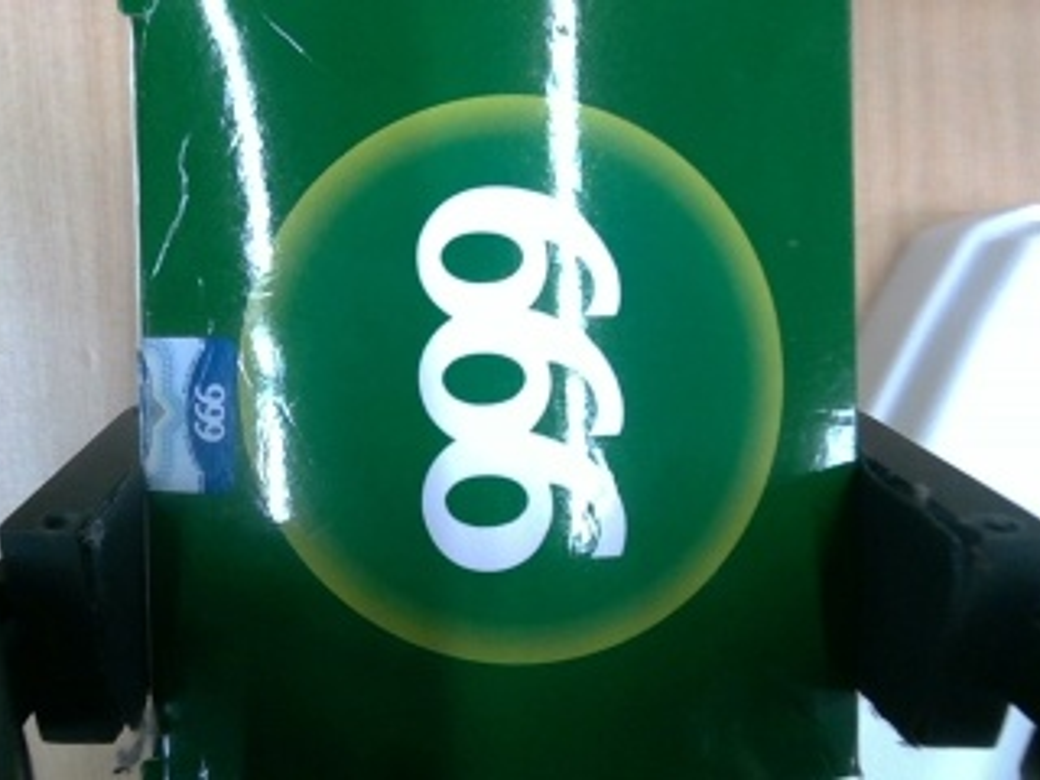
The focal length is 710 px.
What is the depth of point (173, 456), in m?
0.075
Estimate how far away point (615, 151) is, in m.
0.074
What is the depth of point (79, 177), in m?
0.155
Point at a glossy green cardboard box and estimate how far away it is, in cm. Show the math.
Pixel: (498, 300)
Edges: (144, 388), (853, 388)
Size in pixels = 853 − 144 = 709 px
Actual size ≈ 7.6 cm
Distance from the camera = focal length × actual size / size in pixels = 710 × 7.6 / 709 = 7.6 cm
